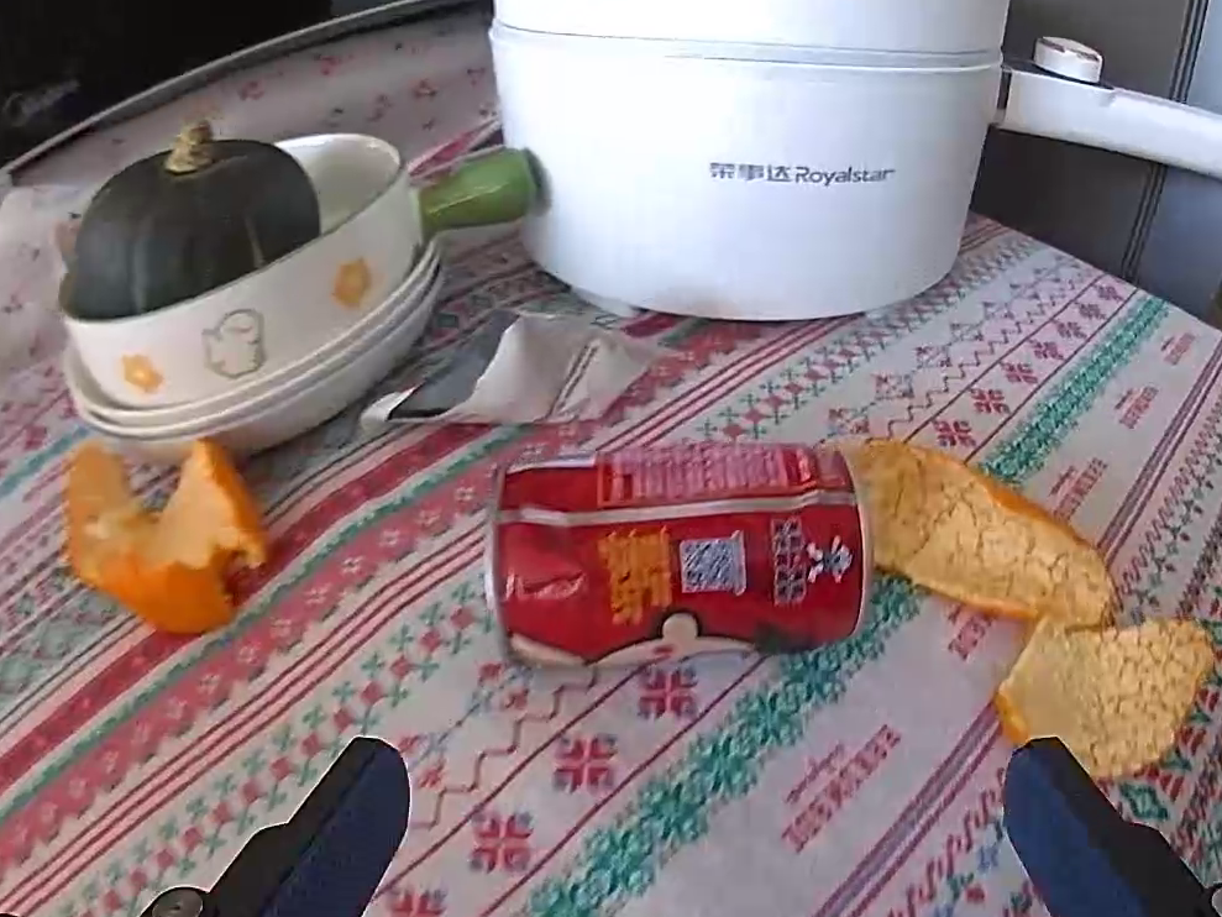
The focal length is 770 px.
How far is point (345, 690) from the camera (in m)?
0.190
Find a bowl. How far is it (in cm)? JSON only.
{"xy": [277, 315], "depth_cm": 20.8}
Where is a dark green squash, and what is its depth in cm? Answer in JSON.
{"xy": [194, 215], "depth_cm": 19.0}
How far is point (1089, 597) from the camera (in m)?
0.188
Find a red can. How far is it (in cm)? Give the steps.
Location: (641, 555)
Edges: (487, 567), (866, 538)
Apparent span = √((866 − 487)² + (567 − 538)²) = 380 px
Real span ≈ 8.4 cm
Distance from the camera = focal length × real span ÷ apparent span = 770 × 8.4 ÷ 380 = 17.0 cm
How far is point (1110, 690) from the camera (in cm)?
17.8
